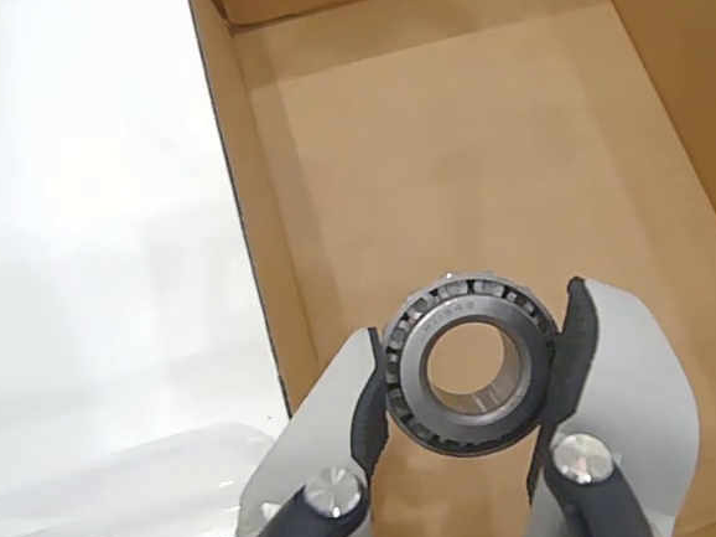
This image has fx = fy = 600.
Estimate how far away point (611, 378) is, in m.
0.095
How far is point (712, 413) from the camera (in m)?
0.250
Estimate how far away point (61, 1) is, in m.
0.318
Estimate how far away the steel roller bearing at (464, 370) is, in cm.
12.4
